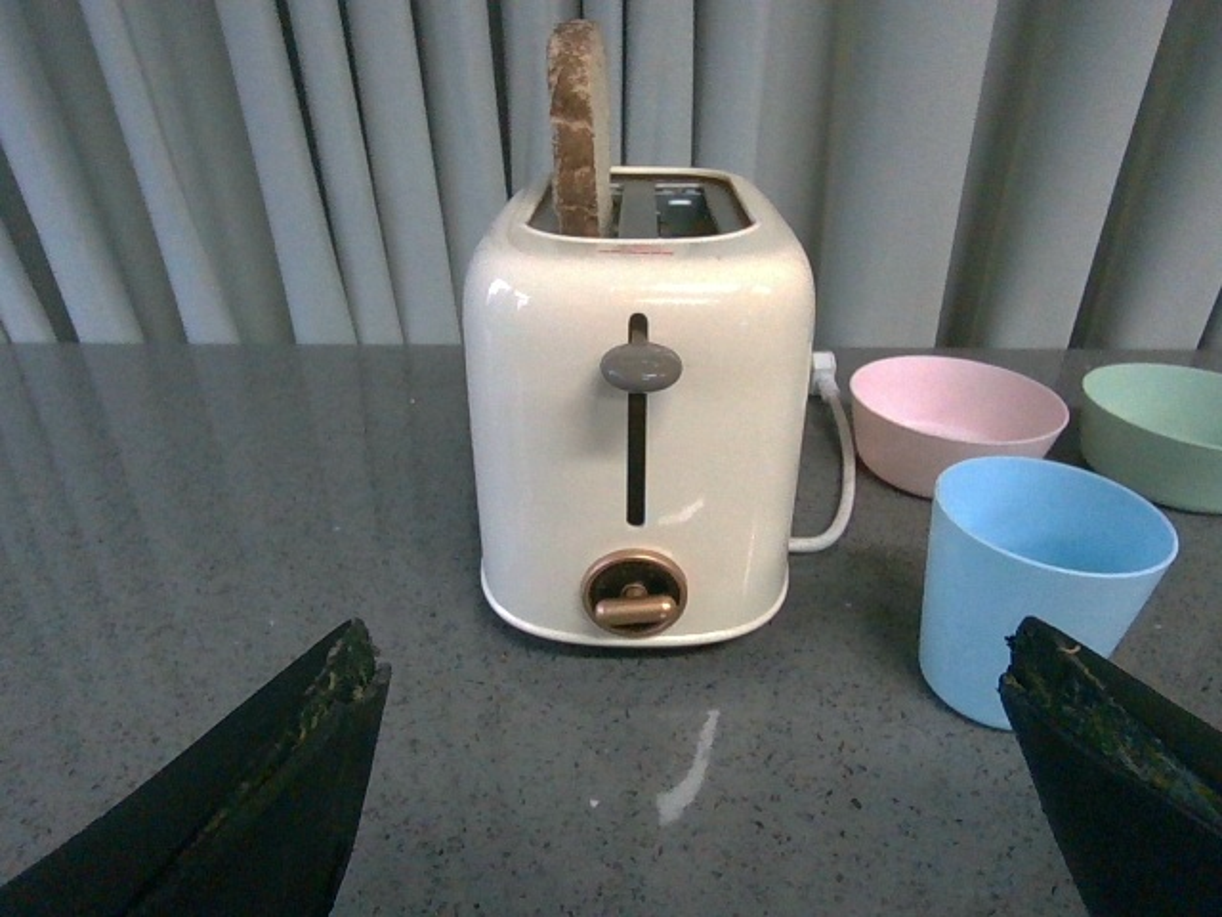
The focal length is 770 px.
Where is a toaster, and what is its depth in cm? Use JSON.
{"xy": [638, 358], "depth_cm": 22.1}
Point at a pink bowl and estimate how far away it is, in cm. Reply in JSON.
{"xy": [927, 411], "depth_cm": 49.1}
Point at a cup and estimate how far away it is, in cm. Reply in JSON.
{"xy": [1054, 543], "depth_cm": 29.7}
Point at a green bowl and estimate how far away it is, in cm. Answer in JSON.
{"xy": [1169, 415], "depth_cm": 48.0}
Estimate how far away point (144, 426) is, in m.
0.501
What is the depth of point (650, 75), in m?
0.507
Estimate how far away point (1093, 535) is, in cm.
28.5
